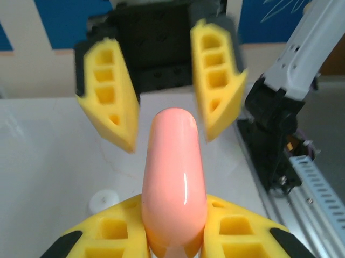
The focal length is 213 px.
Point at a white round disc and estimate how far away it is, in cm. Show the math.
Position in the image: (103, 200)
Endpoints: (89, 205), (117, 193)
Size in pixels = √((117 - 89)² + (205 - 193)²) = 30 px
Actual size ≈ 4.7 cm
Distance = focal length × actual size / size in pixels = 213 × 4.7 / 30 = 33.4 cm
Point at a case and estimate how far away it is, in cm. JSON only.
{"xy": [173, 172], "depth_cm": 6.5}
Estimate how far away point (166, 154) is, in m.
0.070
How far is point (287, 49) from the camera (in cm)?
33.5
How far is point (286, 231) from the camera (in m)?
0.060
